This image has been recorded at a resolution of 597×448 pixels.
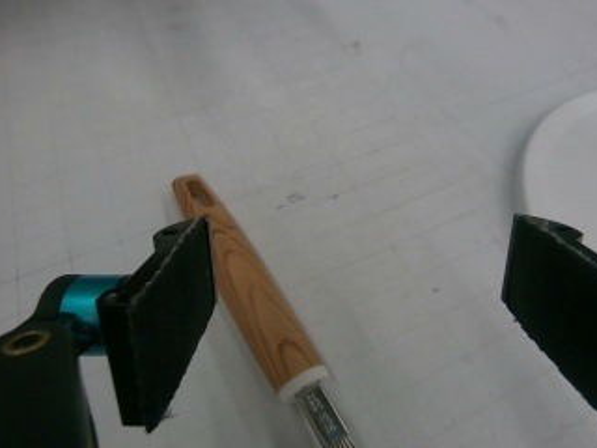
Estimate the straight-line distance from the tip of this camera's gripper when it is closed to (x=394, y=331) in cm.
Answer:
7.4

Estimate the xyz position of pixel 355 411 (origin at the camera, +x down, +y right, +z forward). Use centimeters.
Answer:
(7.1, 2.2, 15.3)

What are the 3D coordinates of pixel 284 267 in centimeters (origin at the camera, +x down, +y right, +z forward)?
(2.0, -0.6, 18.9)

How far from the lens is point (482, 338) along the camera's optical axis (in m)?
0.17

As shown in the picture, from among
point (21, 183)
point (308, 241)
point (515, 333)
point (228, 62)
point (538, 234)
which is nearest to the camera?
point (538, 234)

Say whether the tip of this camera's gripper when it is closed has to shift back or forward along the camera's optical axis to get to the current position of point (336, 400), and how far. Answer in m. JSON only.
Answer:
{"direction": "forward", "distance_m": 0.043}

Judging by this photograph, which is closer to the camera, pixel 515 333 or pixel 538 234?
pixel 538 234

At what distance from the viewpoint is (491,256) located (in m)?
0.19

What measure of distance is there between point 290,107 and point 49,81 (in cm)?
16.3

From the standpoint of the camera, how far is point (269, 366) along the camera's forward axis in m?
0.14

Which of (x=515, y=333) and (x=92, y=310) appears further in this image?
(x=515, y=333)

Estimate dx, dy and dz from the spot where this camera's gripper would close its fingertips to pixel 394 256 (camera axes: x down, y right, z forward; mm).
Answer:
(9, 32, 78)

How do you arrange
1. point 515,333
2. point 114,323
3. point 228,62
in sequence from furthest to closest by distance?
point 228,62, point 515,333, point 114,323

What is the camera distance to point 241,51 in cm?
28.9

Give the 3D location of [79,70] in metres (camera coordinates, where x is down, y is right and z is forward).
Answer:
(-0.105, -0.149, 0.281)

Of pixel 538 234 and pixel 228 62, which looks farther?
pixel 228 62

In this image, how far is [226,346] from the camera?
0.17 meters

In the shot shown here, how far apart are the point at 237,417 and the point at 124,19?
0.30 metres

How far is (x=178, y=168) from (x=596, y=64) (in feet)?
0.95

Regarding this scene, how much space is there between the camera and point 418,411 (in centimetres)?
15.1

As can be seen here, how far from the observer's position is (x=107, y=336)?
0.213ft

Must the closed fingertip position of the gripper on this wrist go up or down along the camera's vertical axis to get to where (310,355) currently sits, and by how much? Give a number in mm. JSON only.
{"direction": "down", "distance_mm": 40}

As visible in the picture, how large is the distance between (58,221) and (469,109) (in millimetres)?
241

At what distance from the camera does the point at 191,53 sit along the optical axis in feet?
0.95

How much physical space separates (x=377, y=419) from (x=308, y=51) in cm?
24.0

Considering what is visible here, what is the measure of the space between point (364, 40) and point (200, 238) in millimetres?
252

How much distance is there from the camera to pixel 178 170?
226mm
